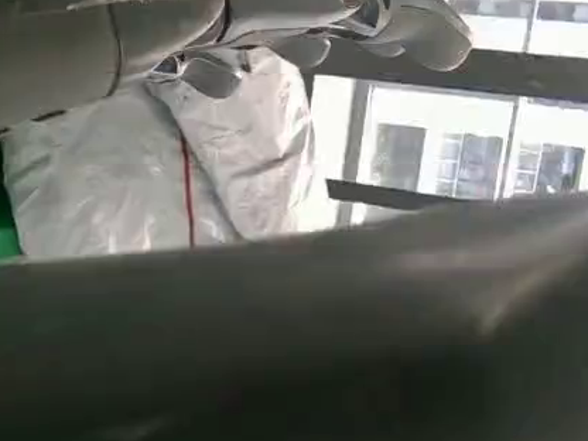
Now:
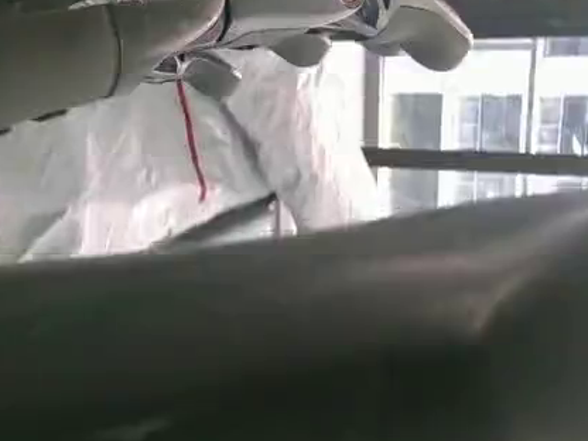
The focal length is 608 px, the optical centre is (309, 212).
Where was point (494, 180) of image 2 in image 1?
hidden
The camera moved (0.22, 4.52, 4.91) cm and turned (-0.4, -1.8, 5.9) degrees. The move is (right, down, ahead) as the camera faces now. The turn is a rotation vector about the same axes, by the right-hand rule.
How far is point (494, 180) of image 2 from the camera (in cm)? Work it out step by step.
Match in image 1: hidden, so can't triangulate
Depth by eye ≈ 175.8 cm
